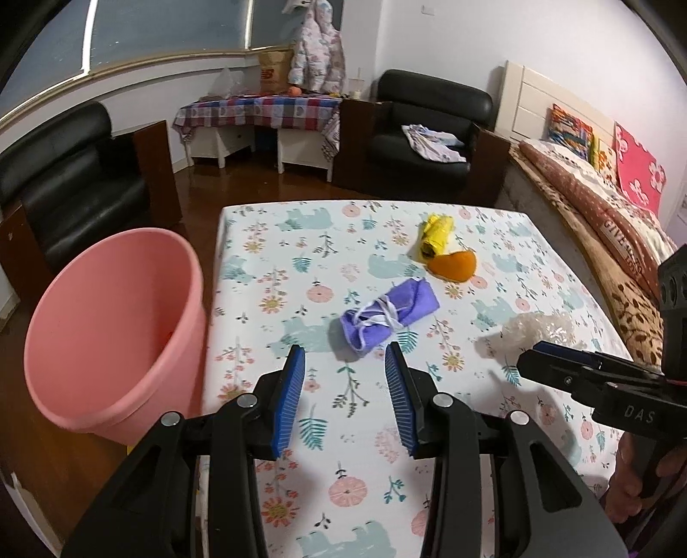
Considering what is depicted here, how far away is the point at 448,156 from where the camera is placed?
3.761ft

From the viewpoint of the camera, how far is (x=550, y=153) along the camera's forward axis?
2.809 ft

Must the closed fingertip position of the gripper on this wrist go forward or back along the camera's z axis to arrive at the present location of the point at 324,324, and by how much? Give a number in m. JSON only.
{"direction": "forward", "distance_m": 0.088}

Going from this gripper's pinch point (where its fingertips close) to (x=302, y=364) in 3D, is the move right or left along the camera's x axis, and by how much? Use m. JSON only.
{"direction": "left", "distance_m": 0.019}

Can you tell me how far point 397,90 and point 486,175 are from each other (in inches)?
34.44

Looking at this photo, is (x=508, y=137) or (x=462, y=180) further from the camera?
(x=508, y=137)

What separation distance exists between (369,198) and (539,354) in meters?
1.412

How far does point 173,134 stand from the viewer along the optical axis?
1.456m

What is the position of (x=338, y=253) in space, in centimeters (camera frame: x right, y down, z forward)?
(-0.6, -3.1, 28.4)

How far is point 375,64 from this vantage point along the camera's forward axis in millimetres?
1399

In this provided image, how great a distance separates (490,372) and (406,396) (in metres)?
0.157

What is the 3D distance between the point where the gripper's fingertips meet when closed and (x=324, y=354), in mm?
72

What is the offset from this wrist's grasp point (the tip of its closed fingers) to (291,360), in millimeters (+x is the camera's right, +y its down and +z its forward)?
(-22, -2, -24)

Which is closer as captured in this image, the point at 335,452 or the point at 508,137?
the point at 335,452

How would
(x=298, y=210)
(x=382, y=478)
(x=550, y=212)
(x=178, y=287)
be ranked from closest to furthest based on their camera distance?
(x=382, y=478) < (x=178, y=287) < (x=298, y=210) < (x=550, y=212)

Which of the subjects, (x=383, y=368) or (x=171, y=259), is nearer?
(x=383, y=368)

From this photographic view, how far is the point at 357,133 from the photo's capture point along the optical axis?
4.048ft

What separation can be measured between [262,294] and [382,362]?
12.0cm

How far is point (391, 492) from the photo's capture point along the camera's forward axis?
0.409 feet

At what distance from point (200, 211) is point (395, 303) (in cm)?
136.4

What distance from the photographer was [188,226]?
112.5 cm

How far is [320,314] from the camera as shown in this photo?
22.6 centimetres

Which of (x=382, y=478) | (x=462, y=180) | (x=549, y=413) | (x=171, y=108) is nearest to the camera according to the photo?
(x=382, y=478)

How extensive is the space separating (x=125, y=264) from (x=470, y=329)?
38.4cm

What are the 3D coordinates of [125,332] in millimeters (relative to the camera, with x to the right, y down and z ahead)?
(-299, 67, 263)

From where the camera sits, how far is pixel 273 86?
4.642 ft

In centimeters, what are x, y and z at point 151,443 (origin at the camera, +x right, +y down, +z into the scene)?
(-5.5, 4.6, 5.0)
